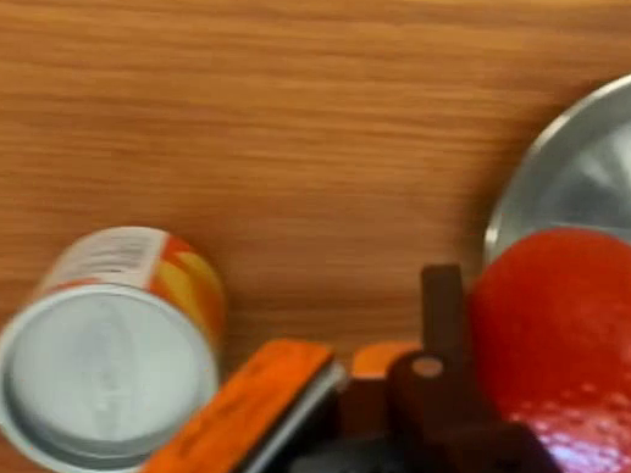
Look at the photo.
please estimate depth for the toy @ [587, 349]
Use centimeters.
Its depth is about 14.2 centimeters.
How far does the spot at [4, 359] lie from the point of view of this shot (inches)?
That's 10.7 inches.
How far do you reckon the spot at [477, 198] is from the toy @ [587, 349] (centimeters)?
Best guess: 18.9 centimeters.
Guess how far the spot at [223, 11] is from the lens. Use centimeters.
30.7 centimeters, roughly.
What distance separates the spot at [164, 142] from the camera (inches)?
It's about 12.6 inches away.
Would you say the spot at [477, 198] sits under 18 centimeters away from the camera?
No
